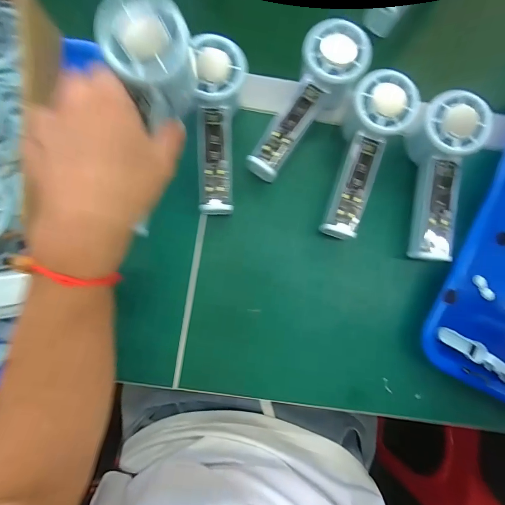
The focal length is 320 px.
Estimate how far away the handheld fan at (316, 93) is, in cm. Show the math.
Edge pixels: (360, 28), (246, 165)
Actual size ≈ 17.1 cm
Size in the image = √((360 - 246)² + (165 - 28)²) = 178 px
Distance from the camera = focal length · actual size / size in the image = 320 · 17.1 / 178 = 30.7 cm
